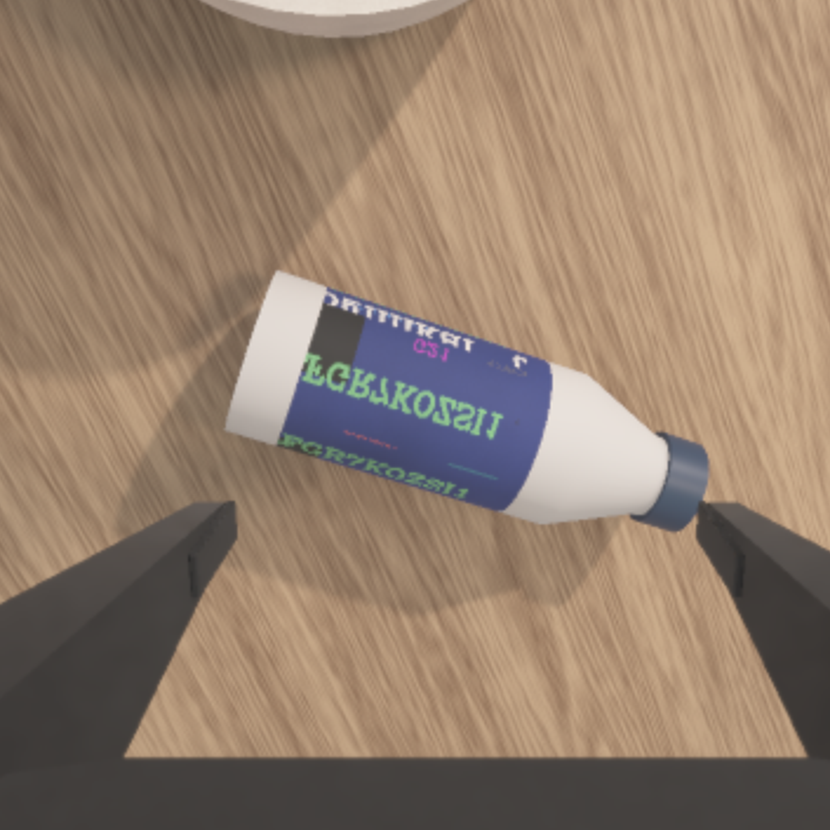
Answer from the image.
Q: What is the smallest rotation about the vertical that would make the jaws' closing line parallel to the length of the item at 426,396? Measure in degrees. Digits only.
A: 20
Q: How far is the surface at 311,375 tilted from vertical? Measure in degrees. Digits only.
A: 81
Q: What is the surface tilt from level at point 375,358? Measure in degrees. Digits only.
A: 32
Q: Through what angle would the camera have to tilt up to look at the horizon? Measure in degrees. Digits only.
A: 74
